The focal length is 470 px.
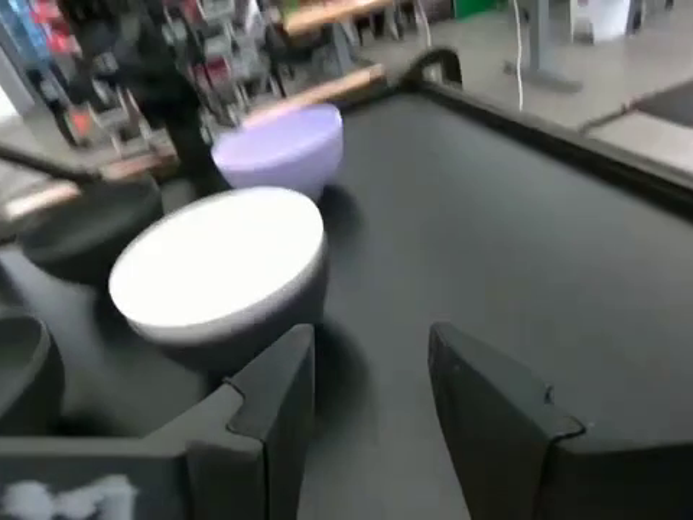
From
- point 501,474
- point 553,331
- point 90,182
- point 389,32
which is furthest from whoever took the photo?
point 389,32

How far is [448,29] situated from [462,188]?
450.0 cm

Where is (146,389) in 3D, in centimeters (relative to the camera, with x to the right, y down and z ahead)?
(-15.8, 10.2, 35.9)

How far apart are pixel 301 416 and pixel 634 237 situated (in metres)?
0.348

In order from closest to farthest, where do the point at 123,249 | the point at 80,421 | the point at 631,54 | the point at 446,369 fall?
the point at 446,369 < the point at 80,421 < the point at 123,249 < the point at 631,54

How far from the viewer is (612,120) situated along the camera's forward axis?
2.355m

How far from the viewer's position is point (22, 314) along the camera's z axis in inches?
13.57

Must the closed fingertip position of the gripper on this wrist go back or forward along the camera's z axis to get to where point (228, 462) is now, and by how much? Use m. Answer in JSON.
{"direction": "back", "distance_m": 0.065}

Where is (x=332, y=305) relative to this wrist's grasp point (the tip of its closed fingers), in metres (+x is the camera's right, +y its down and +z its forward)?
(-0.018, 0.018, 0.271)

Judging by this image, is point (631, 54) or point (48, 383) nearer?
point (48, 383)

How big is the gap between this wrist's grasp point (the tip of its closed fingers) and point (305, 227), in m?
0.213

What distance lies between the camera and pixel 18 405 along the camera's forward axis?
0.275 m

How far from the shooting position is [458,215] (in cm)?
43.2

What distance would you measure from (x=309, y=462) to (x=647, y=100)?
280.5 cm

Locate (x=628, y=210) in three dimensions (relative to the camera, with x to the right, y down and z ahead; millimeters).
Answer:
(222, -39, 374)

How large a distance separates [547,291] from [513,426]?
0.288m

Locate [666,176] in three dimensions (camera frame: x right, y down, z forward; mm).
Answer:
(256, -67, 381)

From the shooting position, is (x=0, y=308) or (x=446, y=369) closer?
(x=446, y=369)

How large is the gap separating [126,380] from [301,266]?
0.666ft

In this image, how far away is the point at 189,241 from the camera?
13.90 inches

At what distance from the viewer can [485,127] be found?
1.857 ft

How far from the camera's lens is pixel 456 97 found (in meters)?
0.639

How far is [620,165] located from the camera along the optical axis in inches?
16.46

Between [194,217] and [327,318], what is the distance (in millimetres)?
134

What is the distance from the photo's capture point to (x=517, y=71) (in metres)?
3.088

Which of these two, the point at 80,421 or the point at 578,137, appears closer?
the point at 80,421

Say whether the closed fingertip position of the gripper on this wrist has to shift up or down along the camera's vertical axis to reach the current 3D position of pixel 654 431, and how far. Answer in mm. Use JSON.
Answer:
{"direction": "down", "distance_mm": 67}
